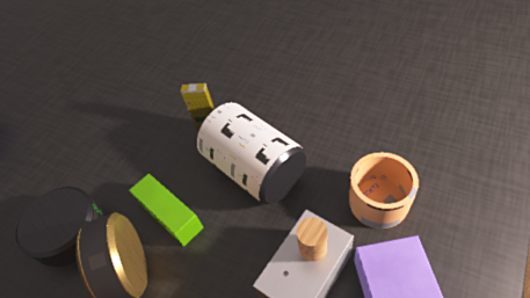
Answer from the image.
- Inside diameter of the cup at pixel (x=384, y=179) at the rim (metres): 0.06
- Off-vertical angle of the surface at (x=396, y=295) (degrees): 90
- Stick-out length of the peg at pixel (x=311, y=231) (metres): 0.04
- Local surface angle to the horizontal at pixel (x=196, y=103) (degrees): 90
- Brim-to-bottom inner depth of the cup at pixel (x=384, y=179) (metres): 0.04
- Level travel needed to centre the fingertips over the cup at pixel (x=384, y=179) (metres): 0.19
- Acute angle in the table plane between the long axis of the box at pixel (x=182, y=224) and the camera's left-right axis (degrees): 43
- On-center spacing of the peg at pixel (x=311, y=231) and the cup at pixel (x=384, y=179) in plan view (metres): 0.10
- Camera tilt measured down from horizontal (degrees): 53
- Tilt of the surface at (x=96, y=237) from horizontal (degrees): 5
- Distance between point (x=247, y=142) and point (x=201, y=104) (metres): 0.10
